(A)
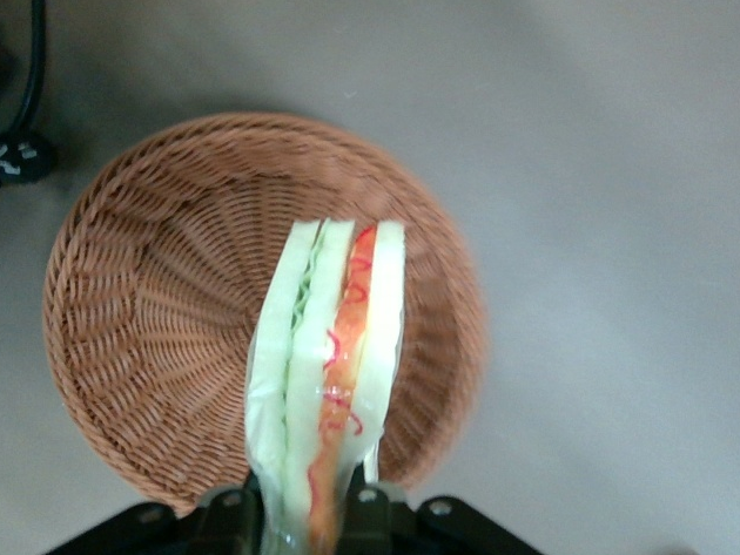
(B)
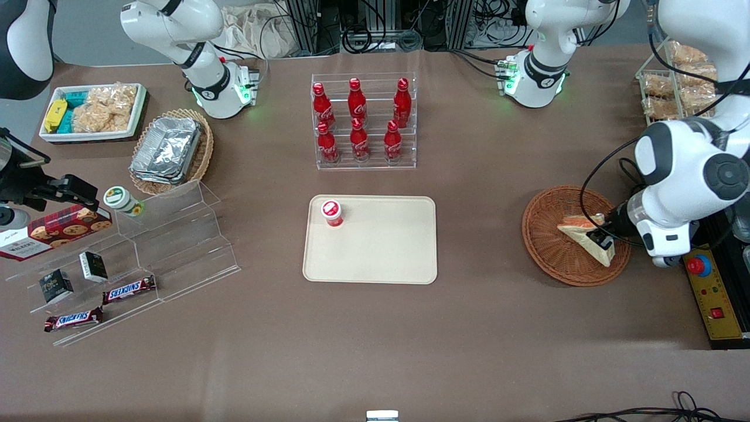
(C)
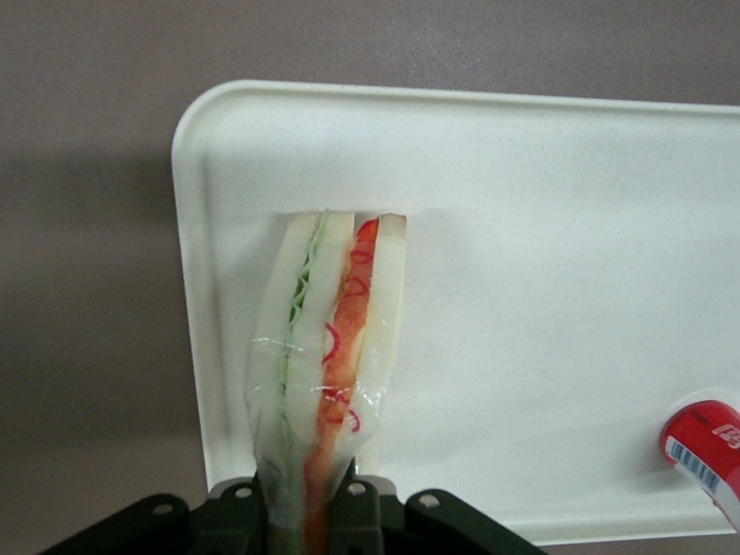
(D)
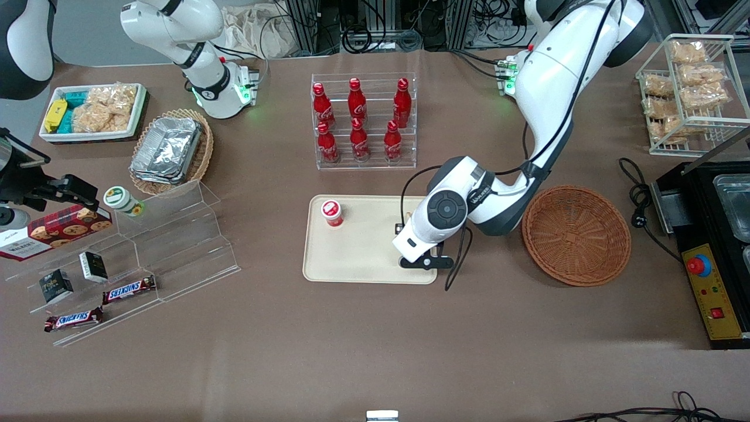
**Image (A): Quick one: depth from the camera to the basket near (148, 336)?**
~340 millimetres.

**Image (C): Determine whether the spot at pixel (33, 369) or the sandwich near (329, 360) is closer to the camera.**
The sandwich near (329, 360).

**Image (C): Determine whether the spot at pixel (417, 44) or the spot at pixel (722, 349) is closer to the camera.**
The spot at pixel (417, 44).

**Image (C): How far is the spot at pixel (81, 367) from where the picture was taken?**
~233 millimetres.

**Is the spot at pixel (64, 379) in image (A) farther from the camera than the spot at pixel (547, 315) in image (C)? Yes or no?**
Yes.

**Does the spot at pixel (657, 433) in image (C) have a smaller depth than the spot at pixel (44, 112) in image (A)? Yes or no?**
Yes.

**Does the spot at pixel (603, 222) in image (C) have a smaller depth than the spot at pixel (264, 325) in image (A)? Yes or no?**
No.

